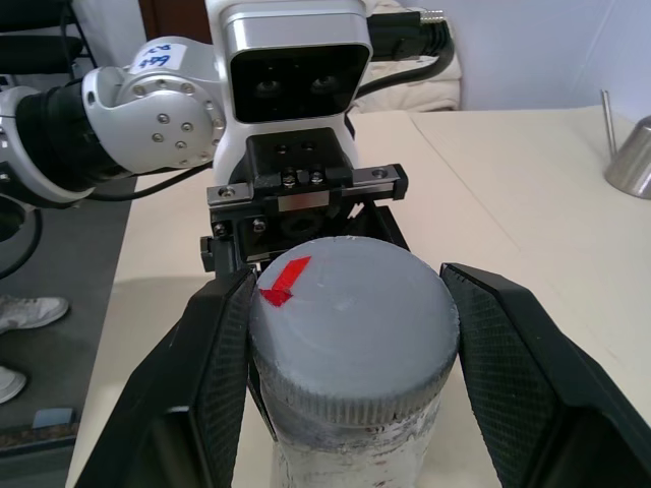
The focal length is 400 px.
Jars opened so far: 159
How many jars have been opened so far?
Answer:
So far, 159 jars have been opened.
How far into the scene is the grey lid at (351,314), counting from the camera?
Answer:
Estimated at 9.0cm.
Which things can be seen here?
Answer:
A jar with a grey lid, red tape, black gripper fingers, a white and black robot arm, cables, a pale table, a metal container and someone's white shoes are in view.
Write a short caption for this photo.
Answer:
A grey-lidded jar between the fingers of a robot gripper at a pale table.
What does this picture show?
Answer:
A robot gripper's black fingers are around a jar with a grey lid marked with red tape, with another robot arm behind it over a pale table.
